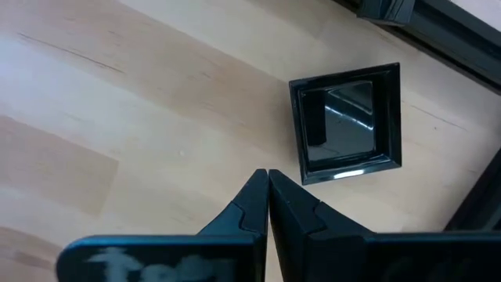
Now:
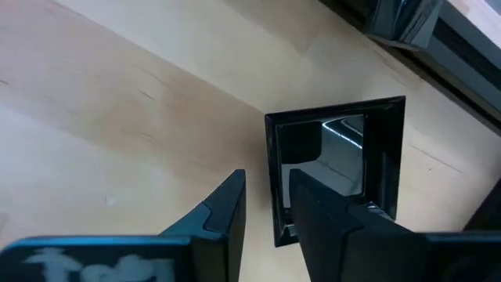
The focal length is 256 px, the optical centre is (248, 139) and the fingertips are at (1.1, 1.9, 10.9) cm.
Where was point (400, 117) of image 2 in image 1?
[397, 81]
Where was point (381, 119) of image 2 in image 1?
[382, 83]
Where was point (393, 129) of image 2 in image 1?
[392, 90]
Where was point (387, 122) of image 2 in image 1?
[388, 86]
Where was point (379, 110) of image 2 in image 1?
[380, 76]
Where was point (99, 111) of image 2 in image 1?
[176, 88]
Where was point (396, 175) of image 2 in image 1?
[398, 133]
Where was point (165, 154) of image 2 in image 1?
[218, 118]
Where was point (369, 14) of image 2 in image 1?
[361, 1]
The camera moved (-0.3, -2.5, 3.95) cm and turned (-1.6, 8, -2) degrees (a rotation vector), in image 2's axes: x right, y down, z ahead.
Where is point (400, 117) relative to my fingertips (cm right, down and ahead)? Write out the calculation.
In image 1: (397, 81)
Lens distortion: small
With the camera's turn undone = (397, 81) rotated by (1.6, -8, 2) degrees = (355, 82)
Parallax in x = 355 − 400 = -45 px
Pixels from centre = 355 − 248 = 107 px
Depth = (focal length × move right − pixels from centre × move ahead) ÷ parallax = (256 × (-0.3) − 107 × 3.95) ÷ (-45) = (-76.8 − 422.65) ÷ (-45) = -499.45 ÷ (-45) = 11.1 cm
Right of the camera = (x − centre x) × depth ÷ focal length = (400 − 248) × 11.1 ÷ 256 = 6.6 cm
Down from the camera = (y − centre y) × depth ÷ focal length = (117 − 139) × 11.1 ÷ 256 = -1.0 cm
From the fingertips = (right, down, depth) − fingertips = (6.6, -1.0, 11.1) − (1.1, 1.9, 10.9) = (5.5, -2.9, 0.2) cm
Between the fingers? no
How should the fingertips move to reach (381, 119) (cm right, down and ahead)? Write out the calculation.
In image 1: (382, 83)
Lens distortion: small
With the camera's turn undone = (382, 83) rotated by (1.6, -8, 2) degrees = (342, 83)
Parallax in x = 342 − 381 = -39 px
Pixels from centre = 342 − 248 = 94 px
Depth = (focal length × move right − pixels from centre × move ahead) ÷ parallax = (256 × (-0.3) − 94 × 3.95) ÷ (-39) = (-76.8 − 371.3) ÷ (-39) = -448.1 ÷ (-39) = 11.5 cm
Right of the camera = (x − centre x) × depth ÷ focal length = (381 − 248) × 11.5 ÷ 256 = 6.0 cm
Down from the camera = (y − centre y) × depth ÷ focal length = (119 − 139) × 11.5 ÷ 256 = -0.9 cm
From the fingertips = (right, down, depth) − fingertips = (6.0, -0.9, 11.5) − (1.1, 1.9, 10.9) = (4.9, -2.8, 0.6) cm
Between the fingers? no
